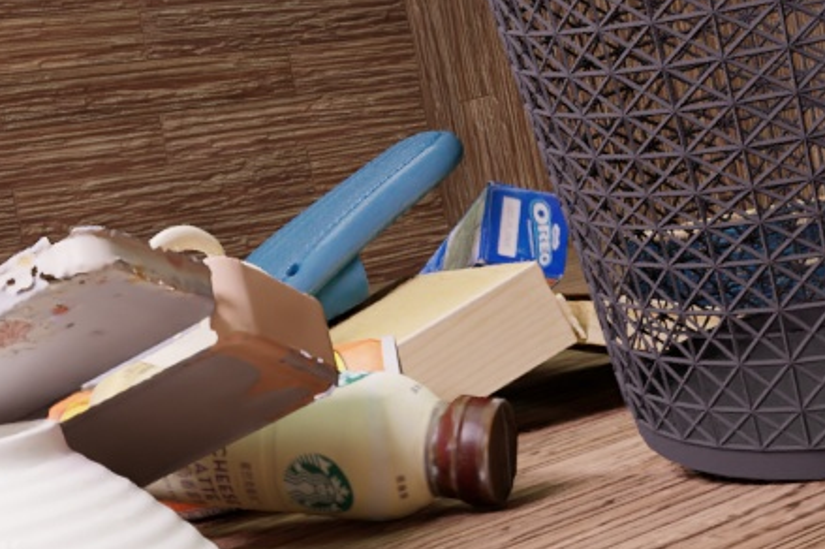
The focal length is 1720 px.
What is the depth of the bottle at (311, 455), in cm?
65.6
